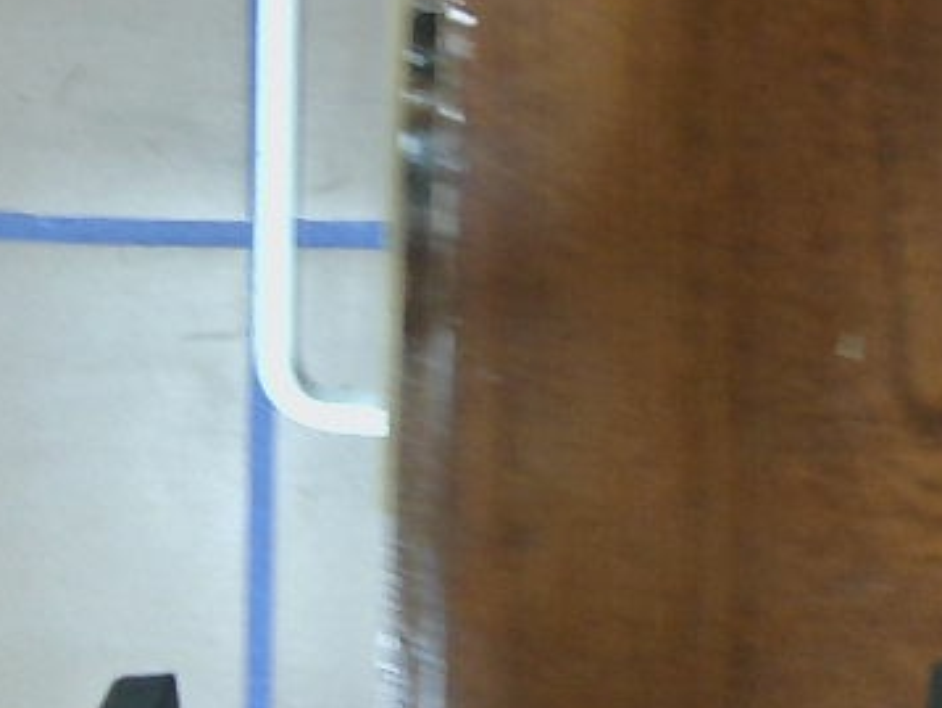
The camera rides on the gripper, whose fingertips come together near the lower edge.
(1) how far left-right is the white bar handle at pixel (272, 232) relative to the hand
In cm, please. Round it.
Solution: My estimate is 8 centimetres to the left.
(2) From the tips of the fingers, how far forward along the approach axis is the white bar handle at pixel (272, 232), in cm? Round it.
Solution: Approximately 29 centimetres.
